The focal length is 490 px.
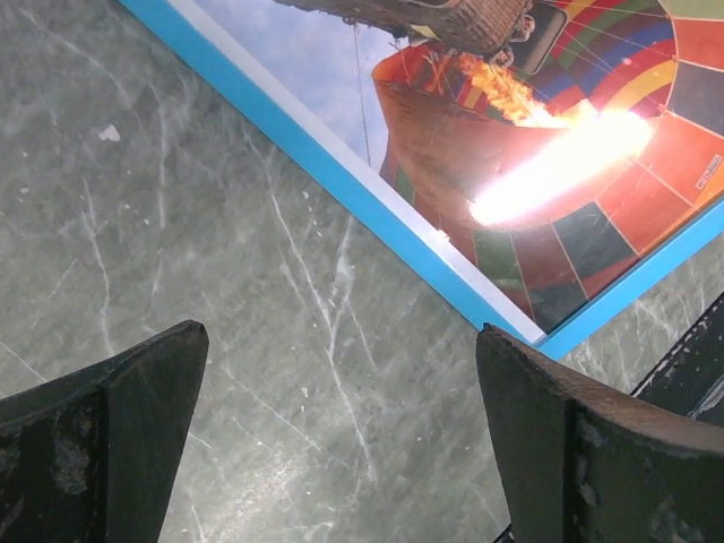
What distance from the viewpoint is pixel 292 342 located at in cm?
35.8

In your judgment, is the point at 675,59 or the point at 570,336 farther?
the point at 570,336

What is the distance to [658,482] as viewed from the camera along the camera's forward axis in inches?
2.36

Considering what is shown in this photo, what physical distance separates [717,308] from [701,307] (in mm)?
20

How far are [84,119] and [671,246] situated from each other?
41.7cm

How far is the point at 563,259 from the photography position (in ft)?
1.196

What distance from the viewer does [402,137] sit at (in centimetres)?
34.3

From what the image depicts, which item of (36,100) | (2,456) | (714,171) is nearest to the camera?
(2,456)

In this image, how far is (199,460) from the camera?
34.0 centimetres

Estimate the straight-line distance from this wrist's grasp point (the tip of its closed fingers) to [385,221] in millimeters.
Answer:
221

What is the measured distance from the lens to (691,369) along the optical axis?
46.8cm

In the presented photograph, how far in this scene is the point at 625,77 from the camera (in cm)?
32.1

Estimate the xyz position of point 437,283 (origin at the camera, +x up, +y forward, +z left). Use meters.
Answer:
(-0.009, 0.376, -0.058)

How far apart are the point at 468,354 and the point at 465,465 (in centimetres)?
9.2

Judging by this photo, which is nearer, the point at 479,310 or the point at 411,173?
the point at 411,173

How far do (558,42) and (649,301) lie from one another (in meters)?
0.265

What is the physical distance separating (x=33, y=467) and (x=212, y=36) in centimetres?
31.8

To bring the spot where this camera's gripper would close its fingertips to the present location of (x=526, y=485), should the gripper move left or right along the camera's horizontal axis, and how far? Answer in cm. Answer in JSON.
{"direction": "right", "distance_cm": 4.3}

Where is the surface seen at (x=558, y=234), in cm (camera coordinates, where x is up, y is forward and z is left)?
(2.7, 35.9, -14.4)

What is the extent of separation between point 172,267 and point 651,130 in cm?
34.0

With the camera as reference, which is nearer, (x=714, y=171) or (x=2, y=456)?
(x=2, y=456)

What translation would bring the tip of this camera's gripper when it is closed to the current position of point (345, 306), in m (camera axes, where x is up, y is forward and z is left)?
(-0.008, 0.221, 0.005)

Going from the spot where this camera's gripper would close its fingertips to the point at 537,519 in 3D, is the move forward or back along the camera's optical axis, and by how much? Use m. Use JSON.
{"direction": "back", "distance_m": 0.051}

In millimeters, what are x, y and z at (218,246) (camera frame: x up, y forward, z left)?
(18, 343, 101)

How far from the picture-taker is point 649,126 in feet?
1.084

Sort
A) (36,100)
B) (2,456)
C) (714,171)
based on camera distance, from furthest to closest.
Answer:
(714,171), (36,100), (2,456)

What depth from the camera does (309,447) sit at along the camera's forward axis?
14.27 inches
